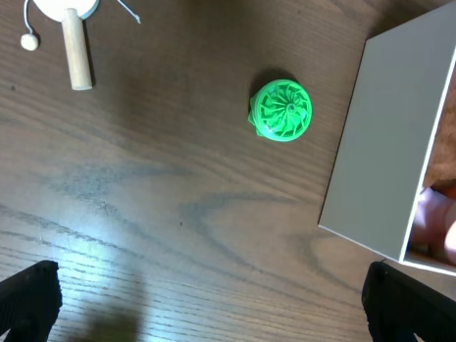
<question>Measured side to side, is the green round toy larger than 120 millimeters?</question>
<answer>no</answer>
